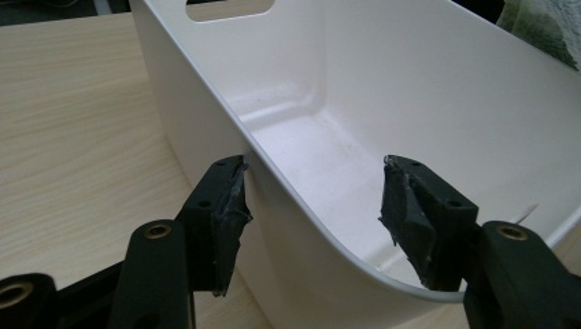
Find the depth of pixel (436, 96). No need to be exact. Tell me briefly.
Seen from the camera, pixel (436, 96) lies at a depth of 0.24 meters.

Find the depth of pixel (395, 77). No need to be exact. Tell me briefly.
Seen from the camera, pixel (395, 77) lies at a depth of 0.26 meters.

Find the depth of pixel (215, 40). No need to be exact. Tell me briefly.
Seen from the camera, pixel (215, 40) lies at a depth of 0.27 meters.

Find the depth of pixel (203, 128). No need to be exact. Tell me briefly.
Seen from the camera, pixel (203, 128) lies at a depth of 0.16 meters.

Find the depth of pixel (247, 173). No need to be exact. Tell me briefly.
Seen from the camera, pixel (247, 173) lies at a depth of 0.11 meters.

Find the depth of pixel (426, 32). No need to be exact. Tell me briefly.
Seen from the camera, pixel (426, 32) lies at a depth of 0.24 meters.

